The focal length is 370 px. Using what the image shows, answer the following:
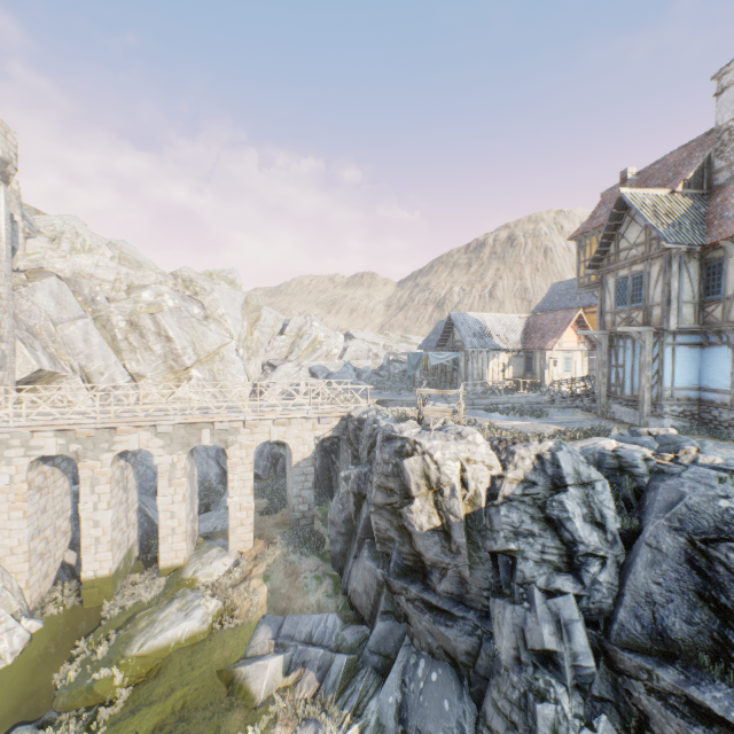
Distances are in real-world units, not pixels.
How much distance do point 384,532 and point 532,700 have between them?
5761 mm

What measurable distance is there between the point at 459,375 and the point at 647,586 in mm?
21545

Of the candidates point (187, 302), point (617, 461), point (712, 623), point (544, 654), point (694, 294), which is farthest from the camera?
point (187, 302)

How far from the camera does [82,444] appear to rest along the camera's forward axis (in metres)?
15.8

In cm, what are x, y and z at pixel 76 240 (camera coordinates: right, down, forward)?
(-2337, -1019, 2950)

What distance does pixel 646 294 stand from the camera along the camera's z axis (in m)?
15.1

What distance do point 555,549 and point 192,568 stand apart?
15.4 m

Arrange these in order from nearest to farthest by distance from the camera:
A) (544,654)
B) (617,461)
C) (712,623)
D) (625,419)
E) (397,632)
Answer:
(712,623) < (544,654) < (617,461) < (397,632) < (625,419)

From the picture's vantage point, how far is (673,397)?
14.6m

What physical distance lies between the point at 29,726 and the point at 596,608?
1633cm

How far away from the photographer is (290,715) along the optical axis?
10016 millimetres

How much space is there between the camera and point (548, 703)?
26.1 ft

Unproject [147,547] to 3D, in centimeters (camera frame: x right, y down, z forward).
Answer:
(-1236, 1017, 2066)

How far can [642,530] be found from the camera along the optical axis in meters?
8.76

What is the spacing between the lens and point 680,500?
330 inches

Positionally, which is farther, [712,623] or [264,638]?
[264,638]

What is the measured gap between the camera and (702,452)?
33.3 ft

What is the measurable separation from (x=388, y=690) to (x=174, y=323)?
30.5 metres

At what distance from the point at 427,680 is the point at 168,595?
11364 mm

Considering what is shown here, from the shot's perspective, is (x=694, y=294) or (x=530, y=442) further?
(x=694, y=294)

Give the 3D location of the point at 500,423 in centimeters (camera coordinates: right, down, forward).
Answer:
(575, 244, 1579)

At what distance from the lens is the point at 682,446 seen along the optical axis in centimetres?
1038

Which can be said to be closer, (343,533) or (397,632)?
(397,632)
